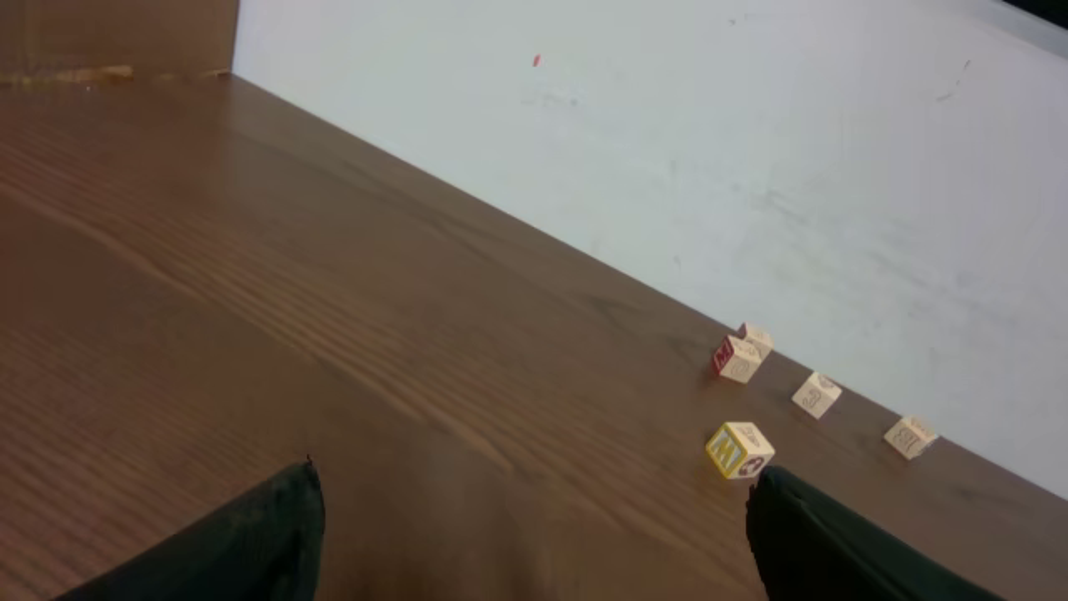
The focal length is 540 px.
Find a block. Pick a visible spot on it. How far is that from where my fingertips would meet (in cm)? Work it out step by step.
Where the fingertips would meet: pixel (533, 493), depth ≈ 9.5 cm
Block: pixel (740, 449), depth ≈ 39.2 cm
Ahead = object depth − fingertip depth = 39.2 − 9.5 = 29.7 cm
Right of the fingertips ≈ 14.7 cm
Down from the fingertips ≈ 7.4 cm
Straight-line distance = √(ahead² + right² + down²) = √(29.7² + 14.7² + 7.4²) = 34.0 cm
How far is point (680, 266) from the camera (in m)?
0.611
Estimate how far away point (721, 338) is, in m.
0.593
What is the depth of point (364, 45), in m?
0.613
